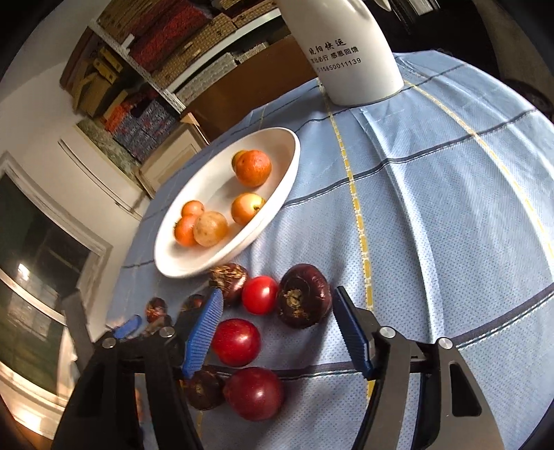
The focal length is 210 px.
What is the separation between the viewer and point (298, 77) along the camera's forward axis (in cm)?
84.5

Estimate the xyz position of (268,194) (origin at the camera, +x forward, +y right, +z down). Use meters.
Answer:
(0.249, -0.012, -0.050)

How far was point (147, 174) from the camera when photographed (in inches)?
49.42

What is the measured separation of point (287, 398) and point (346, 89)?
0.380 meters

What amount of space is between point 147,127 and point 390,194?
5.146ft

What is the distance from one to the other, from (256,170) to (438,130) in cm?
22.0

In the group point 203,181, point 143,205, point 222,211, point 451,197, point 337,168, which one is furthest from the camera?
point 143,205

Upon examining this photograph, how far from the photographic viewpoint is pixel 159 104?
39.85 inches

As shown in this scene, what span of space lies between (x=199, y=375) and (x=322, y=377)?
102mm

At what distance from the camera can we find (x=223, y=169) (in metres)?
0.359

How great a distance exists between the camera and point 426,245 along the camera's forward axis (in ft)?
0.409

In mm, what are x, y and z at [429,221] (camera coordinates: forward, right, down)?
(131, 113, -11)

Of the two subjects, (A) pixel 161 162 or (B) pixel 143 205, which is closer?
(A) pixel 161 162

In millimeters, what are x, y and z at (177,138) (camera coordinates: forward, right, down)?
(1074, -603, -585)

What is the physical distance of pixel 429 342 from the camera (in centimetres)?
9.2

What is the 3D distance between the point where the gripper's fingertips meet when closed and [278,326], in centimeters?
4.5

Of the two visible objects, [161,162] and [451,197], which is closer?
[451,197]

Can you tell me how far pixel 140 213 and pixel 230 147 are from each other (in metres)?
1.350

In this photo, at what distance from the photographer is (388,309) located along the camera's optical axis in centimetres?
12.0

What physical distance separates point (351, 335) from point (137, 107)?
1739 mm

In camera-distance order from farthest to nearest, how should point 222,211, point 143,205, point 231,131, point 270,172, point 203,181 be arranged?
point 143,205
point 231,131
point 203,181
point 222,211
point 270,172

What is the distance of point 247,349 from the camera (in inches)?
5.32

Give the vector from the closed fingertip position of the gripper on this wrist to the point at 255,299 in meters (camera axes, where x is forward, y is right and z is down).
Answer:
(0.028, -0.019, 0.012)

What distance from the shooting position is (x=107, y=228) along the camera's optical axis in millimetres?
1079

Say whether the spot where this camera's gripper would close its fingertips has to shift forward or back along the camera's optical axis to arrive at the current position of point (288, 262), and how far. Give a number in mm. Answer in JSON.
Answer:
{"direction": "forward", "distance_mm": 58}

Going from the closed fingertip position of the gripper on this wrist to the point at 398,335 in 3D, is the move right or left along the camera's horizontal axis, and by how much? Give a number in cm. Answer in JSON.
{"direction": "right", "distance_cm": 4.7}

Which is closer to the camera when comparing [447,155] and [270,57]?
[447,155]
